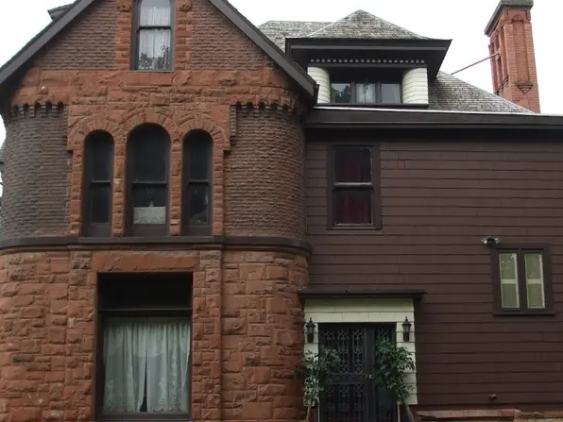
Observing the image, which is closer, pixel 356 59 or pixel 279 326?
pixel 279 326

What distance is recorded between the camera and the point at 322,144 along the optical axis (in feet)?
57.8

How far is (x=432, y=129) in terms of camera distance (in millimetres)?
17553

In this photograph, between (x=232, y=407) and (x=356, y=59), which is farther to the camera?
(x=356, y=59)

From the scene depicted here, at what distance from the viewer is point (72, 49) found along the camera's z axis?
1692 cm

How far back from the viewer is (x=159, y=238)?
15.9 m

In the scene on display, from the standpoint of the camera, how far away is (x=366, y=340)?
53.3 ft

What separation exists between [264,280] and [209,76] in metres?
4.37

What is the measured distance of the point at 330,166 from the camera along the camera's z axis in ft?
57.4

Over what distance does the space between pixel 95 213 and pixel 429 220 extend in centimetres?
699

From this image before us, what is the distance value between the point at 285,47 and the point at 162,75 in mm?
4043

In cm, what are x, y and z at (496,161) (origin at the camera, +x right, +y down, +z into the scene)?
(477, -109, 1765)

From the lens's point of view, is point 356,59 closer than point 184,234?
No

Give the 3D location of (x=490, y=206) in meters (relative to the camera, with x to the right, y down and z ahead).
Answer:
(4.58, -0.11, 17.41)

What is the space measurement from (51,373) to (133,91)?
5829 mm

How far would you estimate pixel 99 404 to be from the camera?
1566cm

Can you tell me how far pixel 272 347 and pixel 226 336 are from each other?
3.03ft

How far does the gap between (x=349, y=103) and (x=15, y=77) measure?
7.38 m

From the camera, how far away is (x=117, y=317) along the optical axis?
53.5 ft

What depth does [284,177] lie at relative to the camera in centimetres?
1650

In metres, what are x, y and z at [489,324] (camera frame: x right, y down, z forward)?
(4.41, 2.40, 16.75)
